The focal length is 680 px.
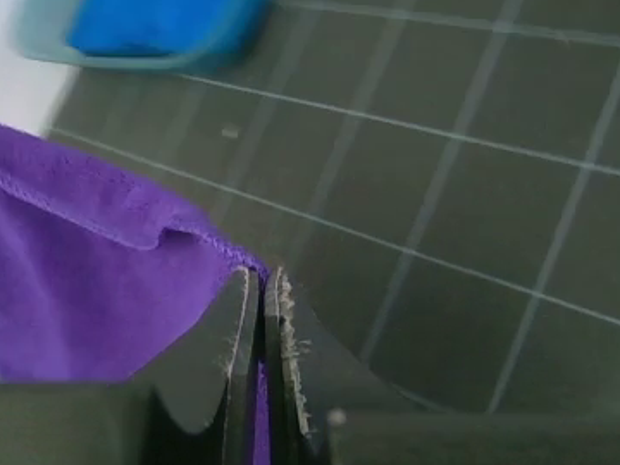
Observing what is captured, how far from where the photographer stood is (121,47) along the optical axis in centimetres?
78.2

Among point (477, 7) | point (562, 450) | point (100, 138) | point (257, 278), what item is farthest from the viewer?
point (100, 138)

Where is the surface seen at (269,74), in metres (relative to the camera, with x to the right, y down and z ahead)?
(-0.043, -0.166, 0.705)

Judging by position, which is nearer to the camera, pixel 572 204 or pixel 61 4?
pixel 572 204

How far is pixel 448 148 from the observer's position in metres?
0.585

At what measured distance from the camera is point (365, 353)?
565mm

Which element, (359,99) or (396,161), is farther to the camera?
(359,99)

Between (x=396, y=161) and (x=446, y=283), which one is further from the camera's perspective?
(x=396, y=161)

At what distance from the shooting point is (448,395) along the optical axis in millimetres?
524

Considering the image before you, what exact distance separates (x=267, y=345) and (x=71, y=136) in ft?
2.599

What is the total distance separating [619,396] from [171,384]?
0.462 metres

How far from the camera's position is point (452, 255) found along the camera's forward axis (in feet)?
1.825

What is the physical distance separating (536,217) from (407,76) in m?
0.183

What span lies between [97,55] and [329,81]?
0.319 m

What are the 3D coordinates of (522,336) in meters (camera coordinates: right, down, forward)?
(0.157, 0.077, 0.512)

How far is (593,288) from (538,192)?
0.283 ft

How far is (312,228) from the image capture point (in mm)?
625

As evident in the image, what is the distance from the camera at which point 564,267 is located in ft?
1.684

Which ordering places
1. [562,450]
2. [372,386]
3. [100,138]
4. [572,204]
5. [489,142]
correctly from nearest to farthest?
[562,450] → [372,386] → [572,204] → [489,142] → [100,138]

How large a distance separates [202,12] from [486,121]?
13.48 inches

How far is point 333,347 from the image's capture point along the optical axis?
3.86 inches

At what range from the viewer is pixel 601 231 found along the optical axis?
508mm

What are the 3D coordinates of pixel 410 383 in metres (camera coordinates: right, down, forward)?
(0.079, 0.118, 0.540)
